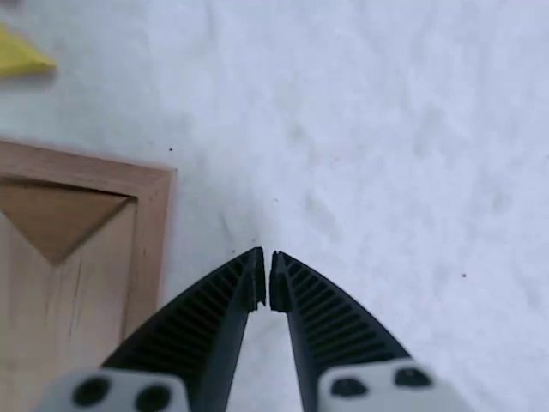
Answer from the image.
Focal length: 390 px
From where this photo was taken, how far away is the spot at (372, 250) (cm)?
13.3 centimeters
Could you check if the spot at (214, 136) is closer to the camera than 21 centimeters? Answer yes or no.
yes
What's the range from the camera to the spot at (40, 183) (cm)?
12.8 centimeters
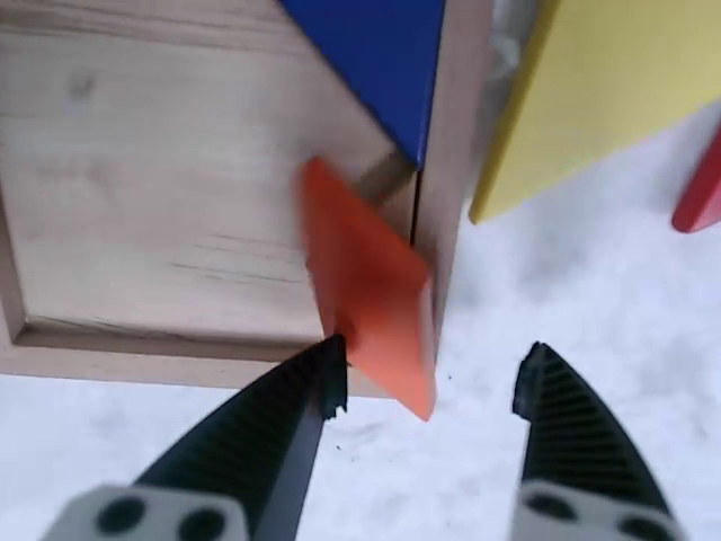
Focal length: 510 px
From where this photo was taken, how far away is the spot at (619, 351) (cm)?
15.1 centimeters
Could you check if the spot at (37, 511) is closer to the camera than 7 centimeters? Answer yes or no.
no
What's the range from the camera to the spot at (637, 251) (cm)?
13.7 centimeters
